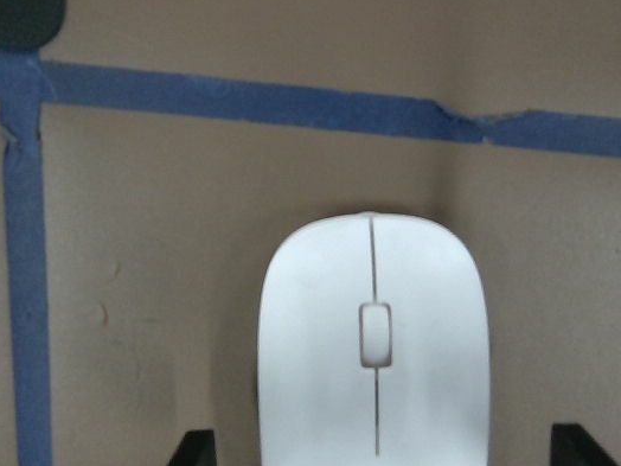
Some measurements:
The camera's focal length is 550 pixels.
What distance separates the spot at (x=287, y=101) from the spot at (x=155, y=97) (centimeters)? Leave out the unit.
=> 3.3
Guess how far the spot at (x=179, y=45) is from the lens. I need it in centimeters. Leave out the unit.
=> 13.7
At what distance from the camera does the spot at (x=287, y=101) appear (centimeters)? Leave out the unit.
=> 13.9
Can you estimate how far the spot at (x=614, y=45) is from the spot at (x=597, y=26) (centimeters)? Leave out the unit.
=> 0.6
